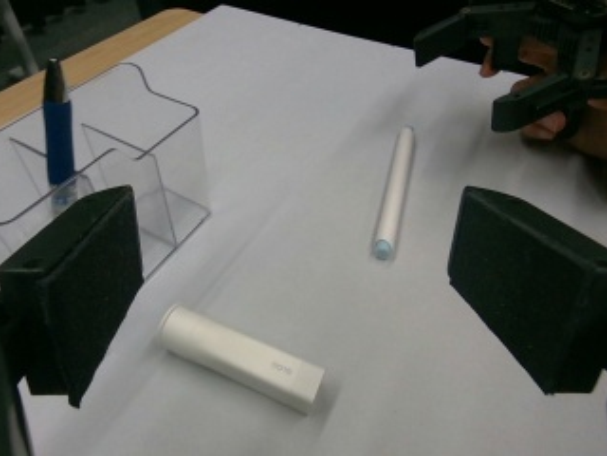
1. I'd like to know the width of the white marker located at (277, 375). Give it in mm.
22 millimeters.
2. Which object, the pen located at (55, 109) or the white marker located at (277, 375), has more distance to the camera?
The white marker.
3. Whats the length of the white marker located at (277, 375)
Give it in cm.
8.8 centimeters.
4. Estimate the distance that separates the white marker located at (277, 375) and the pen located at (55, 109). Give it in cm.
15.7 centimeters.
